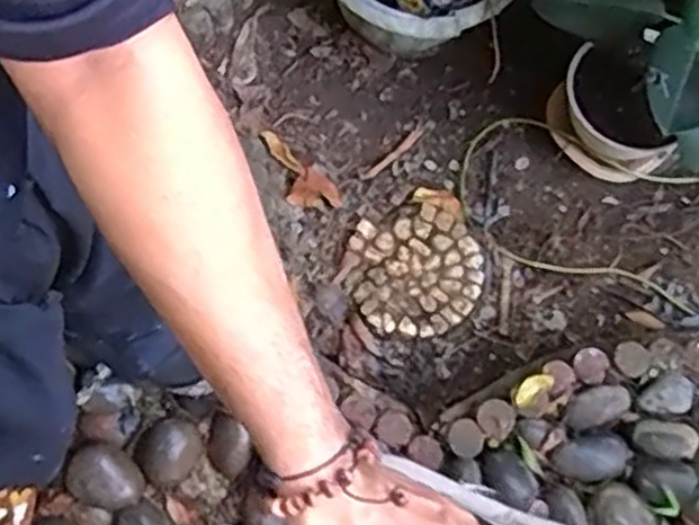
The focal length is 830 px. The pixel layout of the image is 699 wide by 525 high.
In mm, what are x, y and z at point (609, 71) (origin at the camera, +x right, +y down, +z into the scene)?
(429, -320, 1347)

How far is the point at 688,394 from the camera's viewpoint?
4.277 feet

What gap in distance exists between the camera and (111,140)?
14.36 inches

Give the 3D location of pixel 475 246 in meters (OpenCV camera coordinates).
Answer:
(0.221, -0.037, 1.480)

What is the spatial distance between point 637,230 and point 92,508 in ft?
3.346

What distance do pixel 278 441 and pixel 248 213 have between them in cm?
10.4

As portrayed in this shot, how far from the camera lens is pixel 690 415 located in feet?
4.247

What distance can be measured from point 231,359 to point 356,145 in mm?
1219

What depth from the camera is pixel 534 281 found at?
4.932 feet

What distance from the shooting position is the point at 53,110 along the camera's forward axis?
0.366m

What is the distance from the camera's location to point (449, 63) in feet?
5.182

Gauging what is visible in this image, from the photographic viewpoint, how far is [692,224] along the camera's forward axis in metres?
1.513

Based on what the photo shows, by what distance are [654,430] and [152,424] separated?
749 mm

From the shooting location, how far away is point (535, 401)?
4.326ft

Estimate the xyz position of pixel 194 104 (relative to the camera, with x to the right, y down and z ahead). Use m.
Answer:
(-0.072, -0.074, 0.374)

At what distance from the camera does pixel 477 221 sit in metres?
1.512
